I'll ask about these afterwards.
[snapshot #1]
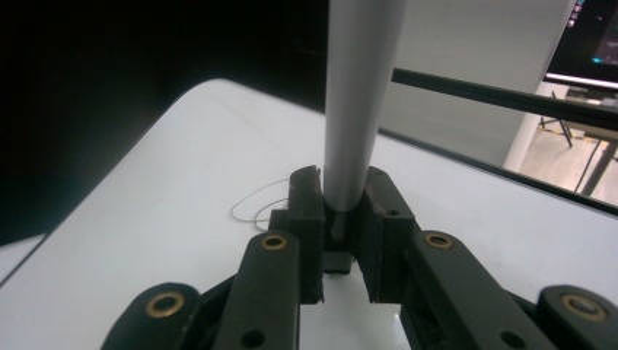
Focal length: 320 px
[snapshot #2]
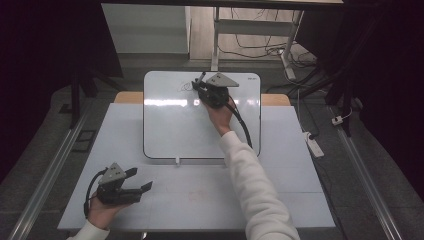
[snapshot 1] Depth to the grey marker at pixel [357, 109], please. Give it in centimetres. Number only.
6.1

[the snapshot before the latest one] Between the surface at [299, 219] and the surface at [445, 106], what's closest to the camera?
surface at [299, 219]

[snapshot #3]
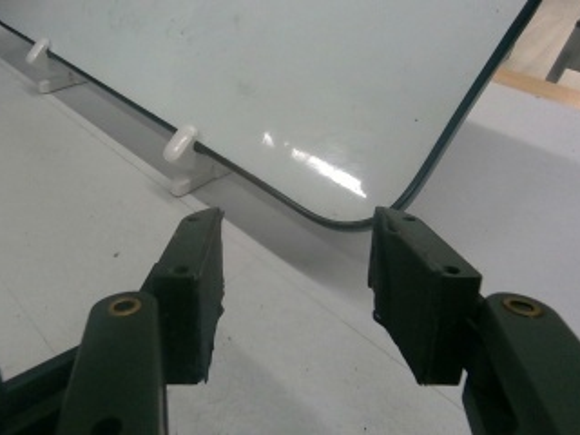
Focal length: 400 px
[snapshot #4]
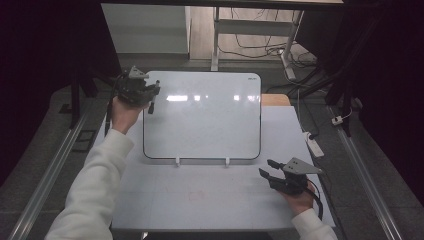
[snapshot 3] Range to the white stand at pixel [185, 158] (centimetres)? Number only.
20.5

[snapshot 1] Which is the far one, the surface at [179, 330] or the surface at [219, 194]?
surface at [219, 194]

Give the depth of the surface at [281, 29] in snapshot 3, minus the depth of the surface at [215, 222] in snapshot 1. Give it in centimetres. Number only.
5.1

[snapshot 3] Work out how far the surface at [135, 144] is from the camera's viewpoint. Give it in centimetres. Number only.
25.4

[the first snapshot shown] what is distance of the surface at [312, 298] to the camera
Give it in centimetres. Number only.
7.9

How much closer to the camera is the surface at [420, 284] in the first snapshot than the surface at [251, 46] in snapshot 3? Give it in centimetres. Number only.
14.3

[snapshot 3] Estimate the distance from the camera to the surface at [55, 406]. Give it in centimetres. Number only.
5.8

